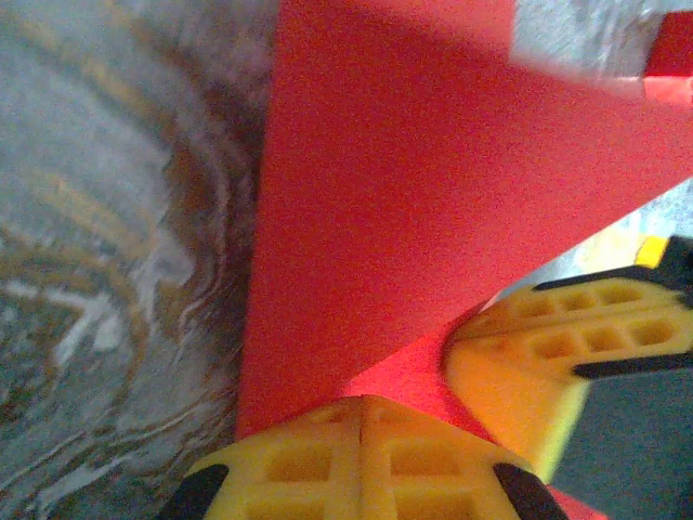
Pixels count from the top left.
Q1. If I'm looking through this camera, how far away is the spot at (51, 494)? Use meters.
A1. 0.056

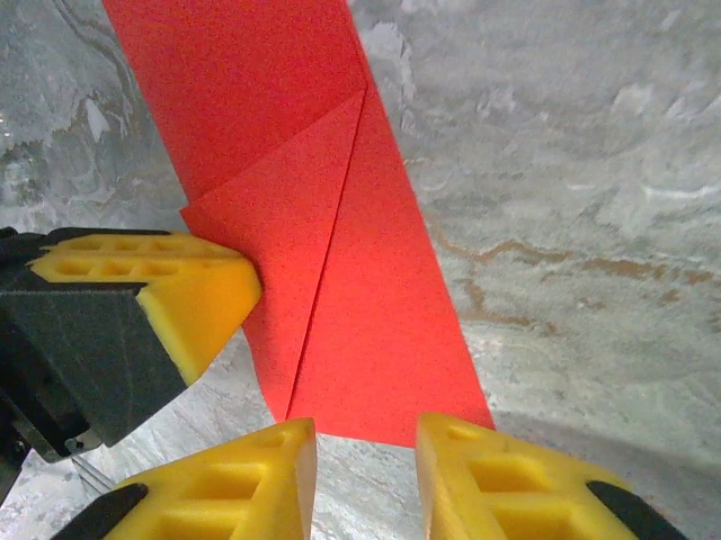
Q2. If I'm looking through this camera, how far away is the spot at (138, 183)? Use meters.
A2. 0.193

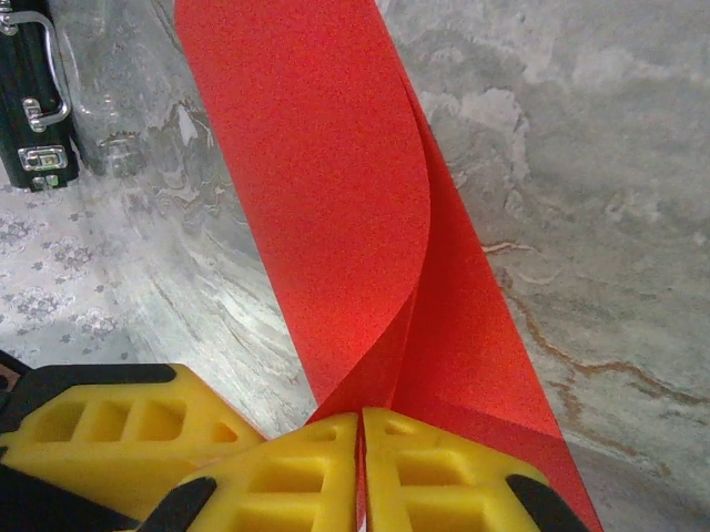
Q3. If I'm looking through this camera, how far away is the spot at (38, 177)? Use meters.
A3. 0.465

